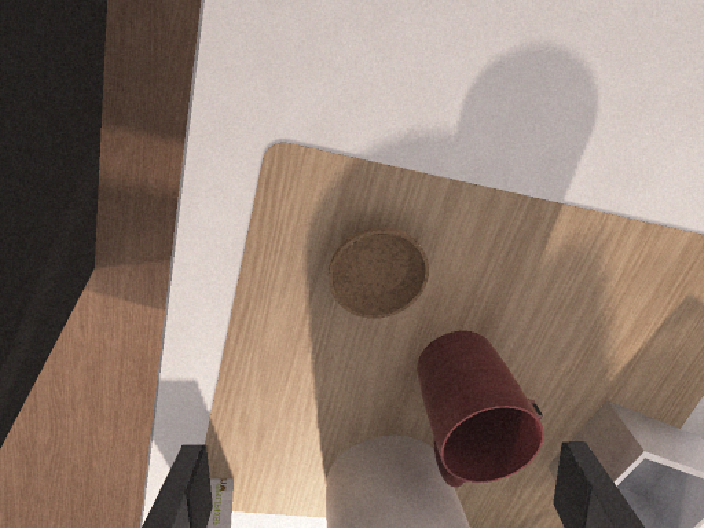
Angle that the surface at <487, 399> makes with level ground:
90 degrees
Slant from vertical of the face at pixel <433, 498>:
2 degrees
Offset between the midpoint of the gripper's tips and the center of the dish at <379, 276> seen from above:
6.9 cm
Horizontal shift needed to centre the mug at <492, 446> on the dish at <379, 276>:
11.6 cm
